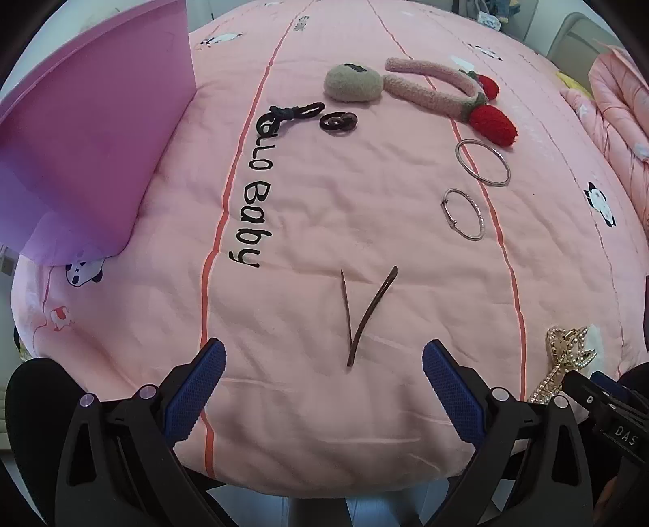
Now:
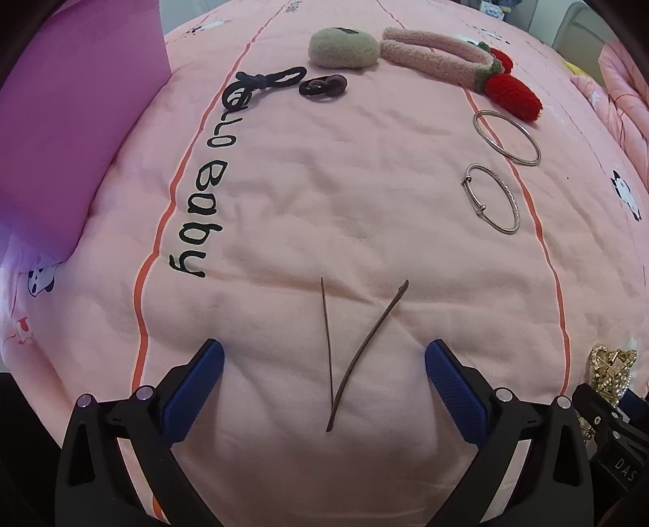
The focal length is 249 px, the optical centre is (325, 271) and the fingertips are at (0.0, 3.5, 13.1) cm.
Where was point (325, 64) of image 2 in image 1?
[339, 98]
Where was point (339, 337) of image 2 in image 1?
[354, 306]
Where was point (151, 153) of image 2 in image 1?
[198, 168]
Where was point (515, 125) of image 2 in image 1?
[492, 151]
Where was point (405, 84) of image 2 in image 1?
[402, 117]
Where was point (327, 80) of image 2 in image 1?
[341, 117]
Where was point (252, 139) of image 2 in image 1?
[286, 165]
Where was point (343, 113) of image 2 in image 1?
[354, 147]
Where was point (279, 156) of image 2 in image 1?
[309, 182]
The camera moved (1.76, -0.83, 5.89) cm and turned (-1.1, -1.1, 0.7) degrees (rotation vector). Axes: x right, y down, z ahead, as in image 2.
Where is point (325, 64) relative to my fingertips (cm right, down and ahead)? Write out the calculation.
Match in image 1: (339, 98)
Lens distortion: too large to triangulate
Estimated depth ≈ 17.5 cm
Right of the camera ≈ 0.0 cm
Down from the camera ≈ -19.6 cm
From the fingertips = (right, down, depth) - fingertips = (0.0, -19.6, 17.5) - (0.0, 3.5, 13.1) = (0.0, -23.1, 4.4) cm
Between the fingers? no
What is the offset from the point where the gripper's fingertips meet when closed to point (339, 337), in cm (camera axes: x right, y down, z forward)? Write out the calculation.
Match in image 1: (354, 306)
Lens distortion: small
With the camera's turn undone = (354, 306) rotated by (1.1, 1.1, -0.7) degrees = (359, 301)
Shift in y = 301 - 337 = -36 px
Pixels from centre = 301 - 271 = 30 px
Depth = (focal length * move down - pixels from centre * move ahead) / shift = (249 * (-0.83) - 30 * 5.89) / (-36) = (-206.67 - 176.7) / (-36) = -383.37 / (-36) = 10.6 cm
Right of the camera = (x - centre x) * depth / focal length = (339 - 325) * 10.6 / 249 = 0.6 cm
Down from the camera = (y - centre y) * depth / focal length = (337 - 271) * 10.6 / 249 = 2.8 cm
From the fingertips = (right, down, depth) - fingertips = (0.6, 2.8, 10.6) - (0.0, 3.5, 13.1) = (0.6, -0.7, -2.5) cm
Between the fingers? maybe
